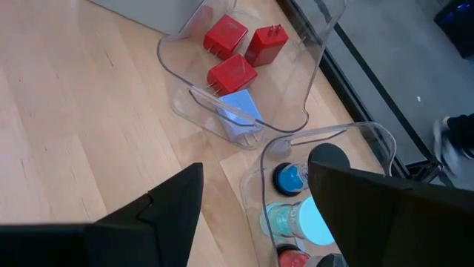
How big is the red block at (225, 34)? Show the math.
True size ≈ 6.2 cm
Opposite edges: (212, 54), (236, 20)
Size in the image = √((236 - 212)² + (54 - 20)²) = 42 px
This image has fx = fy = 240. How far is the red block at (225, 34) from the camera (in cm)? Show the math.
Distance from the camera = focal length × true size / size in the image = 240 × 6.2 / 42 = 35.4 cm
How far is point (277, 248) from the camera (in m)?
0.294
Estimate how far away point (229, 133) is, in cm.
32.6
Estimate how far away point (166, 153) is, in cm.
30.5
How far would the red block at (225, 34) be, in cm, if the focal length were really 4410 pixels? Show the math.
Distance from the camera = focal length × true size / size in the image = 4410 × 6.2 / 42 = 651.0 cm
